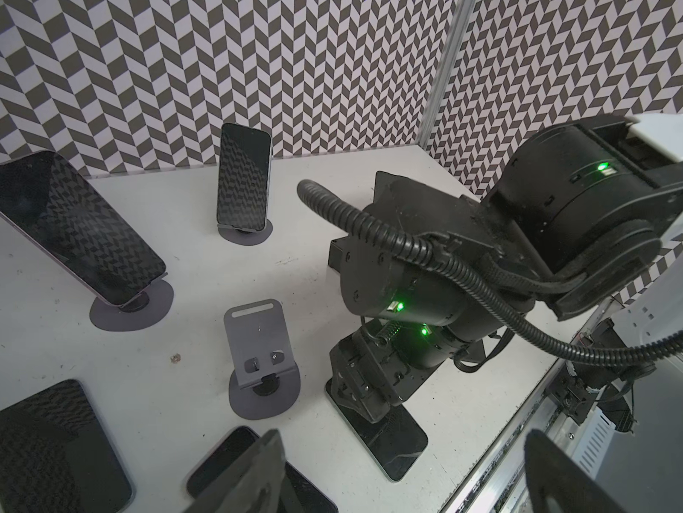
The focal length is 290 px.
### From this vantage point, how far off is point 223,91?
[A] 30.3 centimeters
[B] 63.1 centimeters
B

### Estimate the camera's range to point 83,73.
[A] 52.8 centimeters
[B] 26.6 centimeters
A

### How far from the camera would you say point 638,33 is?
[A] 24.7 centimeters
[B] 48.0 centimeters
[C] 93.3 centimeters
B

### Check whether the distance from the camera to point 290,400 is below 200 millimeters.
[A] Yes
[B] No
B

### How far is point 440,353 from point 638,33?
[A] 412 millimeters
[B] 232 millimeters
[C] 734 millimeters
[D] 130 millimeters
C

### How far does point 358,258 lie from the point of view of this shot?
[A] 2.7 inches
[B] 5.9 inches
B

